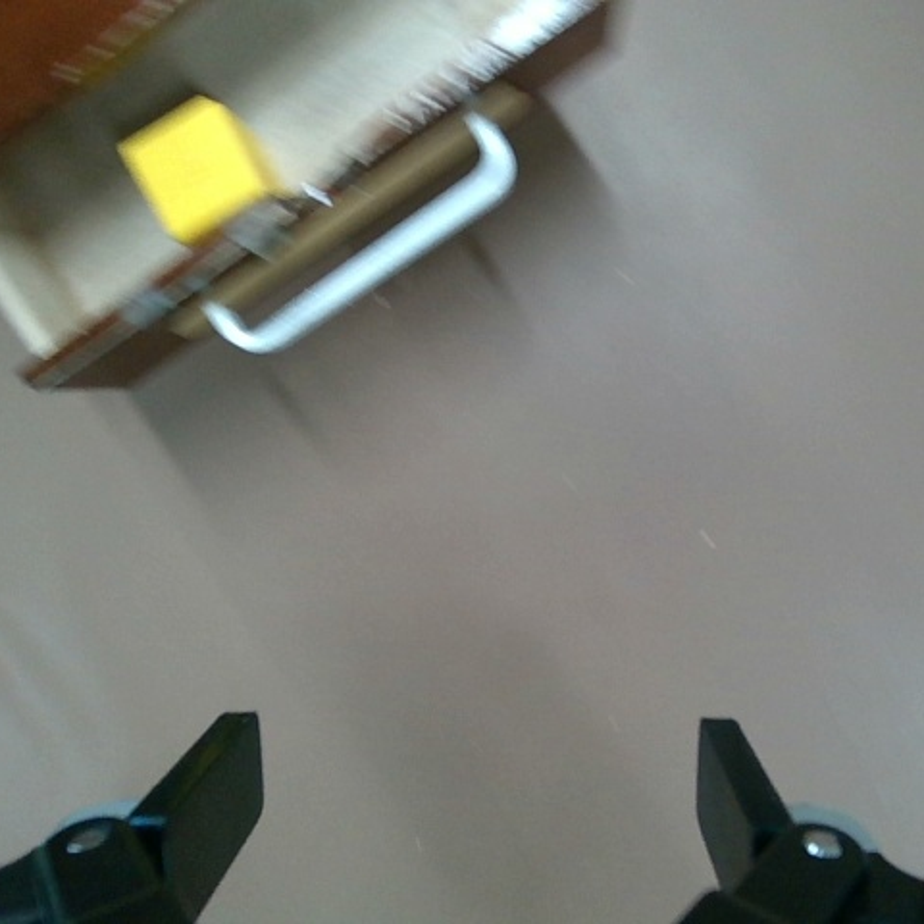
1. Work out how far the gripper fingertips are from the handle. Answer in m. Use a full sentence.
From the fingertips, the distance to the handle comes to 0.280 m.
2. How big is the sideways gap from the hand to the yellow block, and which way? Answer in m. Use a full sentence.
Relative to the jaws, the side-to-side position of the yellow block is 0.148 m to the left.
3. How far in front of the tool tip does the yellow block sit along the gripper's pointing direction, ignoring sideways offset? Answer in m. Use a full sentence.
For the fingertips to be even with the yellow block, the arm must advance 0.212 m.
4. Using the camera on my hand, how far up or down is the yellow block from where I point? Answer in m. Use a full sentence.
The gripper's vertical error to the yellow block, expressed in its own frame, is 0.178 m up.
